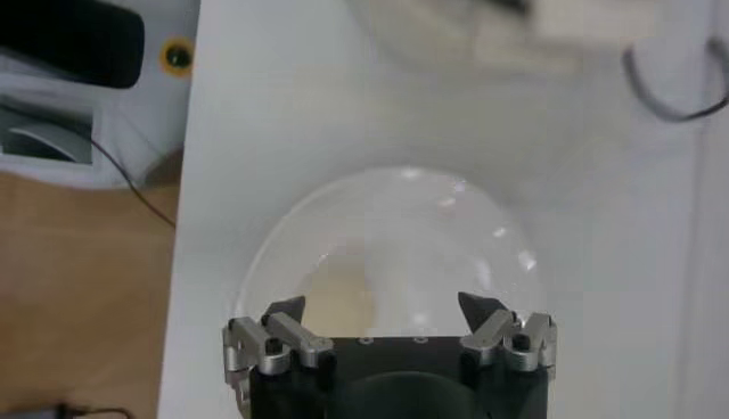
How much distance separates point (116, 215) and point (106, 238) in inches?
2.83

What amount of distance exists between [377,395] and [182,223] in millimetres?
287

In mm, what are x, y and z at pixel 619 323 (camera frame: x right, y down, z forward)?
(296, 126, 437)

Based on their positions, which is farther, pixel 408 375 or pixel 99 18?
pixel 99 18

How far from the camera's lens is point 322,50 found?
37.3 centimetres

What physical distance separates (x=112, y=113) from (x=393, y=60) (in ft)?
2.33

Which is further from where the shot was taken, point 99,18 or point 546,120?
point 99,18

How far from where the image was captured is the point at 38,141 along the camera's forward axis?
31.42 inches

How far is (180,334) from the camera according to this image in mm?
348

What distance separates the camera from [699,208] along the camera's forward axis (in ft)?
1.49

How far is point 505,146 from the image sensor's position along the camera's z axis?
1.337ft

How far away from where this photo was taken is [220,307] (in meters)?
0.35

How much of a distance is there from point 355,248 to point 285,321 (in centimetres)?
20.2

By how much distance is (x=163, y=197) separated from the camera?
42.60 inches

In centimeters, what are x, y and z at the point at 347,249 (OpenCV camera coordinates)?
(-1.9, 3.3, 37.2)

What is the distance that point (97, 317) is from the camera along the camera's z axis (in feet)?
3.54

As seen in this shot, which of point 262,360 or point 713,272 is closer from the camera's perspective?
point 262,360
